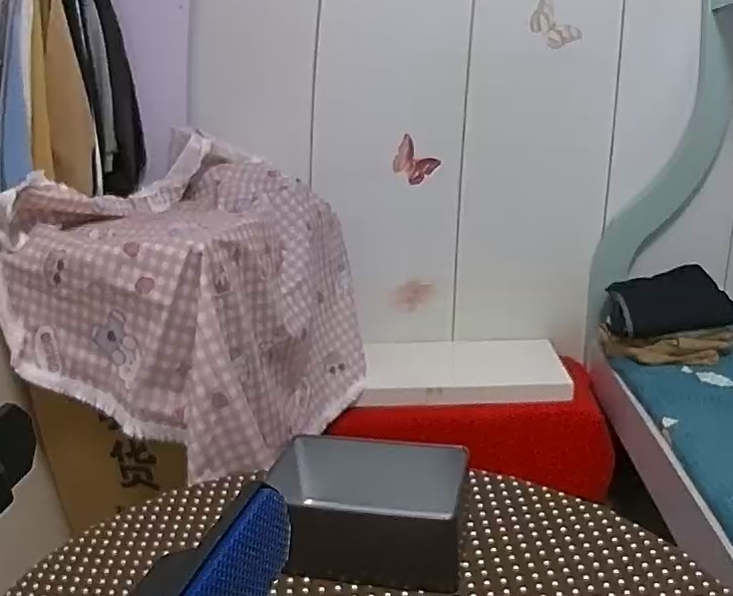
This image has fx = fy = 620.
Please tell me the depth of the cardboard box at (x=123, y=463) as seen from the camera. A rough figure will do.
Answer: 1086 millimetres.
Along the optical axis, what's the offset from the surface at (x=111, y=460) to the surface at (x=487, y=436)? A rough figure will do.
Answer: 329 millimetres.
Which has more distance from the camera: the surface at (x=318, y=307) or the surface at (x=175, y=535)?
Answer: The surface at (x=318, y=307).
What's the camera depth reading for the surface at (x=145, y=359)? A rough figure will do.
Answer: 946 millimetres.
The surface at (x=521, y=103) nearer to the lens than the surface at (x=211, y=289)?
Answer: No.
